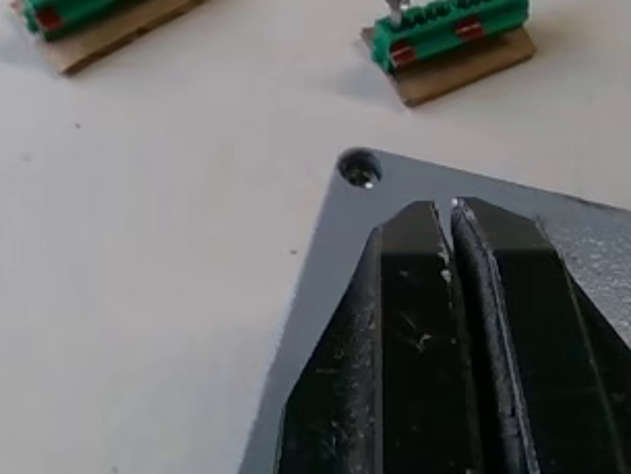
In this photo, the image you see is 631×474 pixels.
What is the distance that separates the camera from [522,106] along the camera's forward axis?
21.8cm

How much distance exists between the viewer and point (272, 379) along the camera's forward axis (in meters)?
0.114

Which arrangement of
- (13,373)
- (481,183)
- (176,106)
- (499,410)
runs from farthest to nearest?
(176,106) > (13,373) > (481,183) > (499,410)

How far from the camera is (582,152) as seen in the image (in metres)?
0.211

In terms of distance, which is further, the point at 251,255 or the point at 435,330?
the point at 251,255

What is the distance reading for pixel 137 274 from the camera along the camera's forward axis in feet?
0.626

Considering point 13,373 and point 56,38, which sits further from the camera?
point 56,38

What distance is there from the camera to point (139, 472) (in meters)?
0.169

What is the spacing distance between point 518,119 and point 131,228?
10.4 centimetres

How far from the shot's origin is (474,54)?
0.221 metres

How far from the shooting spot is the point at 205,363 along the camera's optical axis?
0.593ft

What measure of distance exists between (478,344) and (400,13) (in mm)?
148

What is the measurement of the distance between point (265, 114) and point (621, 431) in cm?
16.3

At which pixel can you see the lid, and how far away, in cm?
[615,284], 12.9 cm

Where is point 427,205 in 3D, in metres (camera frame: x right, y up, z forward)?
(0.014, 0.004, 0.101)

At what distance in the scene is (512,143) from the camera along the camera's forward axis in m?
0.212

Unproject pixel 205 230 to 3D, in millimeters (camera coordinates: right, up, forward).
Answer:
(-26, 2, 197)
